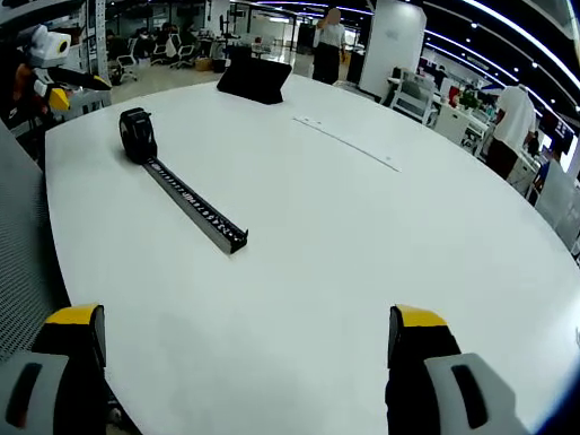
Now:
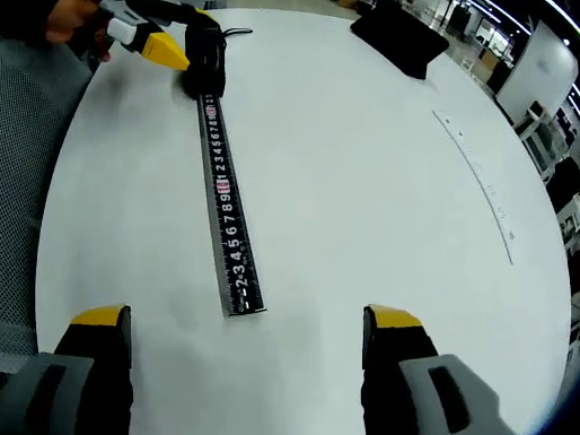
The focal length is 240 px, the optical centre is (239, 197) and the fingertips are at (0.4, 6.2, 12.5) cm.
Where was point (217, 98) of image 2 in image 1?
[156, 159]
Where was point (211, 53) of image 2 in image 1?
[143, 130]
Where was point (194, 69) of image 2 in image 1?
[130, 145]
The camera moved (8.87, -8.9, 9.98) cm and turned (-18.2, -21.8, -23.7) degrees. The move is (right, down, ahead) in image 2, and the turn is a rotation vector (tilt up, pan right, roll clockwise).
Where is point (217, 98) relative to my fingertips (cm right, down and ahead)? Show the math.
Match in image 1: (156, 159)
Lens distortion: small
Corrected for the turn = (156, 159) rotated by (18.2, 21.8, 23.7) degrees = (285, 64)
Parallax in x = 285 - 217 = 68 px
Pixels from centre = 285 - 239 = 46 px
Depth = (focal length × move right - pixels from centre × move ahead) / parallax = (240 × 8.87 - 46 × 9.98) / 68 = (2128.8 - 459.08) / 68 = 1669.72 / 68 = 24.6 cm
Right of the camera ≈ -2.4 cm
Down from the camera ≈ -10.7 cm
Offset = (right, down, depth) - fingertips = (-2.4, -10.7, 24.6) - (0.4, 6.2, 12.5) = (-2.8, -16.9, 12.1) cm
Is that point where the fingertips would close? no
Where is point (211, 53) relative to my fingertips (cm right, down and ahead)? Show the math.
Match in image 1: (143, 130)
Lens distortion: large, but it mostly cancels out here
Corrected for the turn = (143, 130) rotated by (18.2, 21.8, 23.7) degrees = (285, 25)
Parallax in x = 285 - 211 = 74 px
Pixels from centre = 285 - 239 = 46 px
Depth = (focal length × move right - pixels from centre × move ahead) / parallax = (240 × 8.87 - 46 × 9.98) / 74 = (2128.8 - 459.08) / 74 = 1669.72 / 74 = 22.6 cm
Right of the camera ≈ -3.0 cm
Down from the camera ≈ -15.6 cm
Offset = (right, down, depth) - fingertips = (-3.0, -15.6, 22.6) - (0.4, 6.2, 12.5) = (-3.4, -21.8, 10.1) cm
Is that point where the fingertips would close? no
